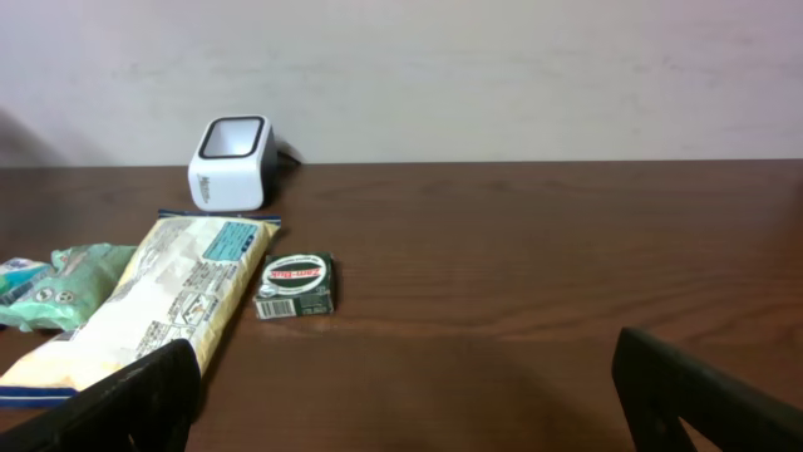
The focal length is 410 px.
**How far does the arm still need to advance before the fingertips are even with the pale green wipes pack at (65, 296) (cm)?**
about 19.9 centimetres

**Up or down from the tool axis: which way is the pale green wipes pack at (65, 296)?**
down

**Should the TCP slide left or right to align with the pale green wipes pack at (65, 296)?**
left

